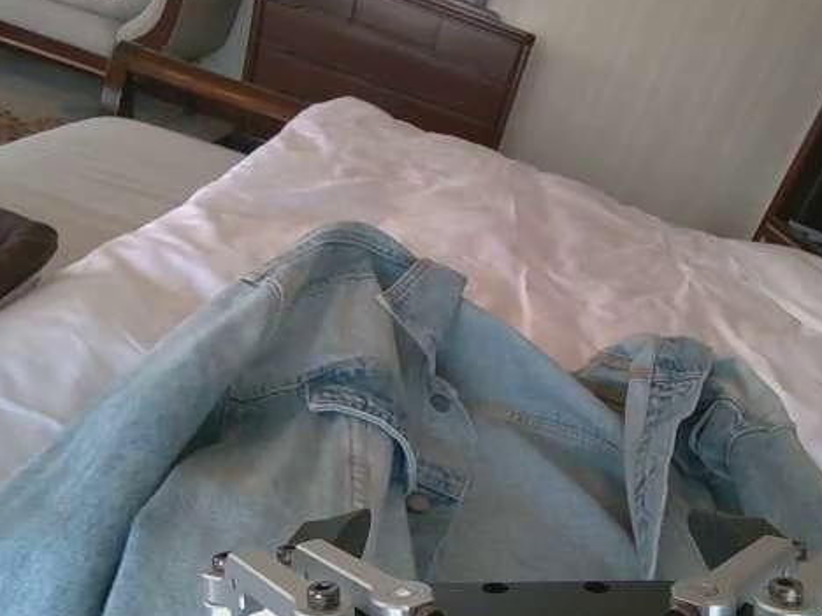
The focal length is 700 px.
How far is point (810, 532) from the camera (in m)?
0.48
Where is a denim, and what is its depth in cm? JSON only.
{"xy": [338, 385], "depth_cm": 42.5}
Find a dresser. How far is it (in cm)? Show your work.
Pixel: (341, 28)
Opposite edges: (256, 13), (521, 76)
Apparent span = √((521 - 256)² + (76 - 13)²) = 272 px
Real span ≈ 115.6 cm
Distance = focal length × real span / apparent span = 700 × 115.6 / 272 = 297.5 cm
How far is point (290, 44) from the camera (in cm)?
297.2
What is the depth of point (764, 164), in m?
3.83
